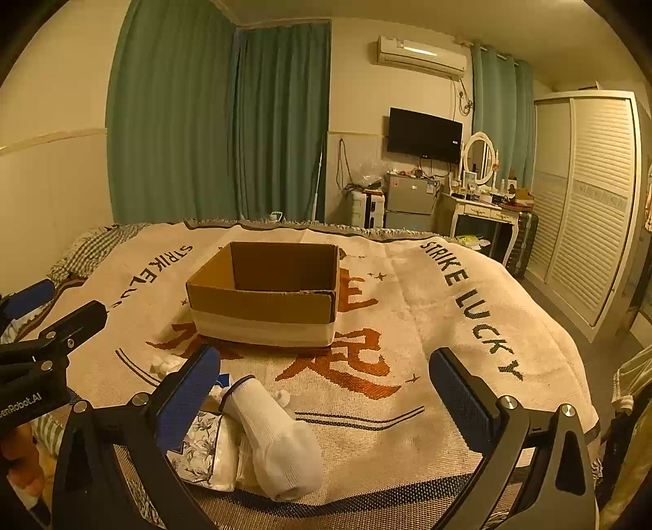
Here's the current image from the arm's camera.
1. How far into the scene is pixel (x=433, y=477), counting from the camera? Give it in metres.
0.156m
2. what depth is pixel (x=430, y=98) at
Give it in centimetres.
174.9cm
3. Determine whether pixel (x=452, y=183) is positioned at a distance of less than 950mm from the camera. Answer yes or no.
no
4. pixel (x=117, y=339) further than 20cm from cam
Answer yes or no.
yes
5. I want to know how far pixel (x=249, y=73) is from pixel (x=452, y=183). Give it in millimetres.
2180mm
